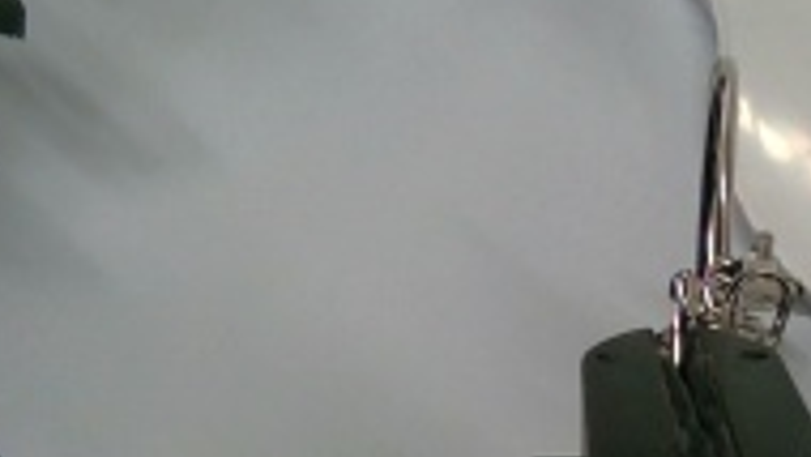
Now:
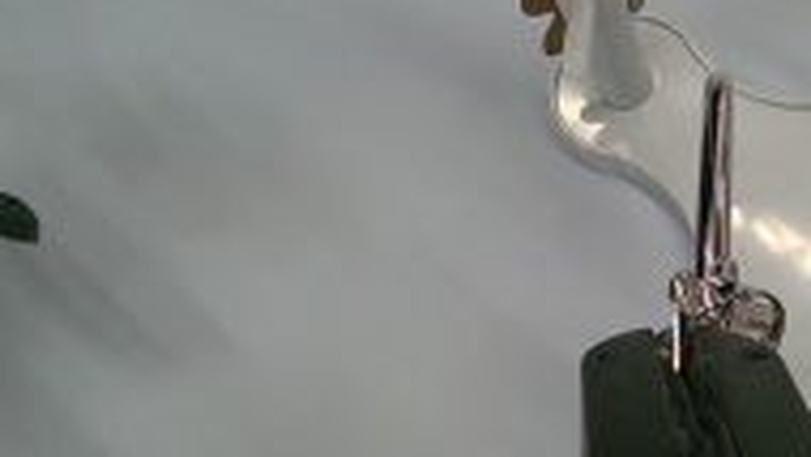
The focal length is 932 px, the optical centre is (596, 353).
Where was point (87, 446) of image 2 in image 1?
[70, 257]
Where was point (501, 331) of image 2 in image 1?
[505, 122]
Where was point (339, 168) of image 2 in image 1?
out of view
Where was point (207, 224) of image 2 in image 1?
[192, 24]
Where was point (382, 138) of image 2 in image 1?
out of view
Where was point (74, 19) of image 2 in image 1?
out of view
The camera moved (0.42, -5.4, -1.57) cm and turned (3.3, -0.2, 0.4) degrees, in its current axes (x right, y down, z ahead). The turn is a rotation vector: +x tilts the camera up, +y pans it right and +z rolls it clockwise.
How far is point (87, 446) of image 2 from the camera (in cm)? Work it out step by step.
In image 1: (70, 257)
Lens distortion: small
Without the rotation = (70, 257) rotated by (-3.3, 0.2, -0.4) degrees = (76, 315)
Shift in y = 315 − 446 = -131 px
Pixels from centre = 315 − 353 = -38 px
Depth = (focal length × move down − pixels from centre × move ahead) / shift = (932 × (-5.4) − (-38) × (-1.57)) / (-131) = (-5032.8 − 59.66) / (-131) = -5092.46 / (-131) = 38.9 cm
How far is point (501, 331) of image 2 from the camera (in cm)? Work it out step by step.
In image 1: (505, 122)
Lens distortion: small
Without the rotation = (505, 122) rotated by (-3.3, 0.2, -0.4) degrees = (508, 179)
Shift in y = 179 − 331 = -152 px
Pixels from centre = 179 − 353 = -174 px
Depth = (focal length × move down − pixels from centre × move ahead) / shift = (932 × (-5.4) − (-174) × (-1.57)) / (-152) = (-5032.8 − 273.18) / (-152) = -5305.98 / (-152) = 34.9 cm
